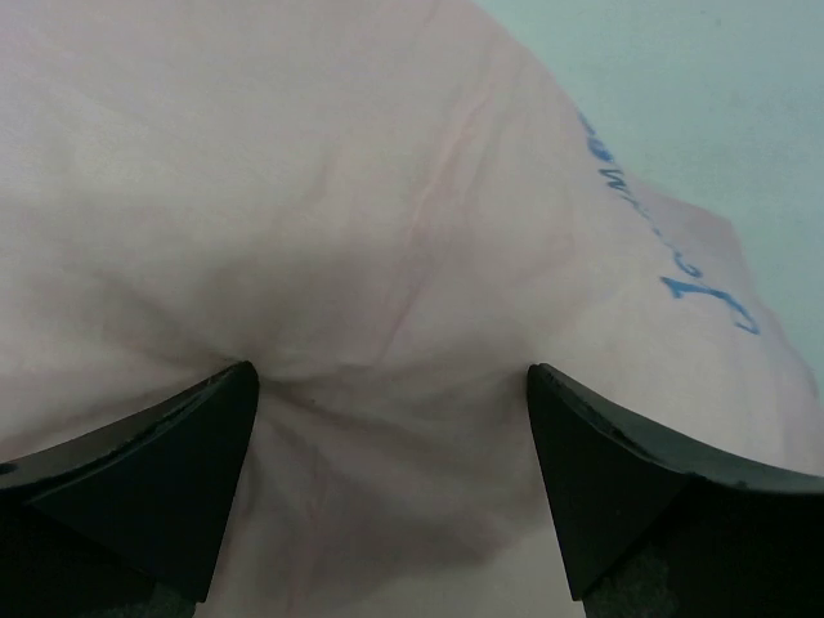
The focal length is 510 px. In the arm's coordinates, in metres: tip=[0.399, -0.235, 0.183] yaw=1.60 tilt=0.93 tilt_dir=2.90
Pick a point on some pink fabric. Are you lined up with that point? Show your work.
Pink fabric: at (386, 193)
Spot straight below the gripper: (375, 370)
Gap right in the picture ≈ 0.006 m
Gap up in the picture ≈ 0.058 m
Picture right, in the arm's axes = (cos(yaw), sin(yaw)) = (cos(1.60), sin(1.60)) = (-0.029, 1.000)
Picture up, in the arm's axes = (-sin(yaw), cos(yaw)) = (-1.000, -0.029)
Move = gap right · picture right + gap up · picture up = 0.006 · (-0.029, 1.000) + 0.058 · (-1.000, -0.029) = (-0.058, 0.004) m
Target = tip + move = (0.399, -0.235) + (-0.058, 0.004) = (0.341, -0.231) m
Distance to move = √((-0.058)² + 0.004²) = 0.058 m
Lined up (within 0.02 m)? 0.058 ≥ 0.02, so no
